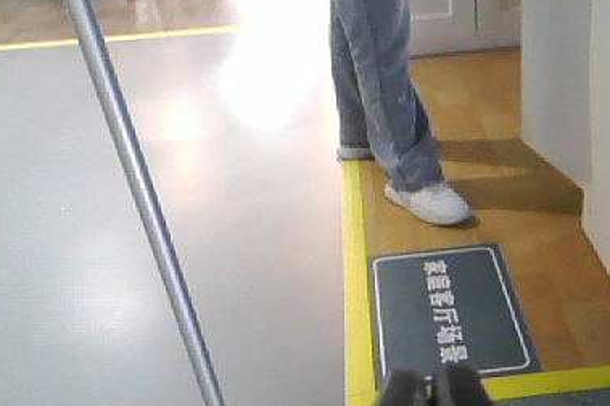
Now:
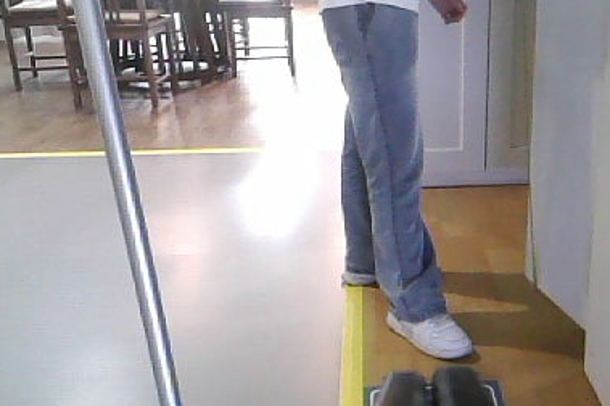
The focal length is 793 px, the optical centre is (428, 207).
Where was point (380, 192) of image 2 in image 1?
[366, 63]
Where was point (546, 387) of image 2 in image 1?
[545, 246]
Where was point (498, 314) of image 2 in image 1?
[495, 180]
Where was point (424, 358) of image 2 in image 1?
[423, 226]
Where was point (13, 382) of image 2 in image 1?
[21, 272]
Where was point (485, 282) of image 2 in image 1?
[481, 149]
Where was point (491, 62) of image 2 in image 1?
out of view
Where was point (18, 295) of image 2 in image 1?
[14, 188]
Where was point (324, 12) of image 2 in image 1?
out of view
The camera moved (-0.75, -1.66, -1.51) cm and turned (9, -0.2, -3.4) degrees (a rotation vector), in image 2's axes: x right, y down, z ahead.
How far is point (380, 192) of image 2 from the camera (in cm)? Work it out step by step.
In image 1: (366, 63)
Lens distortion: small
With the camera's turn undone = (366, 63) rotated by (-9, 0.2, 3.4) degrees = (375, 186)
Disparity in y = 186 − 192 = -6 px, too small to triangulate
Depth by eye ≈ 192.5 cm
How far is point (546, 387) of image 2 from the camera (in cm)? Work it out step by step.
In image 1: (545, 246)
Lens distortion: small
With the camera's turn undone = (545, 246) rotated by (-9, 0.2, 3.4) degrees = (544, 380)
Disparity in y = 380 − 387 = -7 px, too small to triangulate
Depth by eye ≈ 180.7 cm
